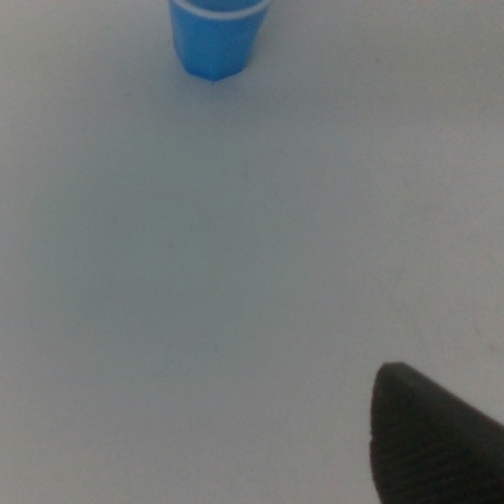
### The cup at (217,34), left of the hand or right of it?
Right.

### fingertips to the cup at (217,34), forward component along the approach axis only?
Around 26.8 centimeters.

